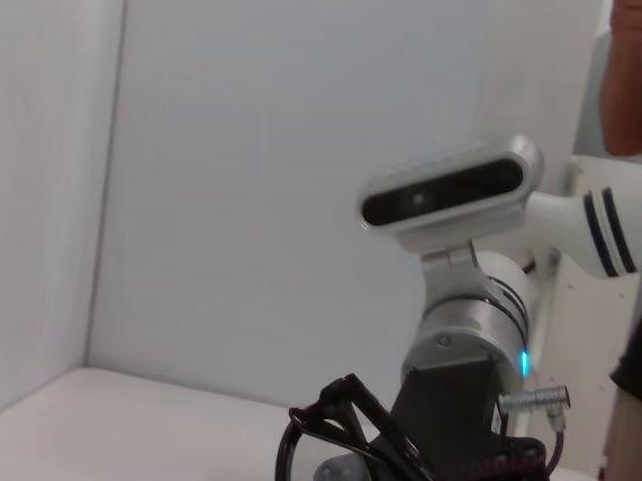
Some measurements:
need distance point (444, 137) to point (199, 408)
I need it in inches. No need to be exact. Return JSON. Answer: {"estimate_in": 15}
I'm wondering how far point (61, 235) is from point (328, 262). I need it in inches. No need to be exact. Return JSON. Answer: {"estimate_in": 11}
Quick check: how far is point (244, 238) from point (147, 268)? I need it in inches. No need to be exact. Return JSON. Answer: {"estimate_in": 5}
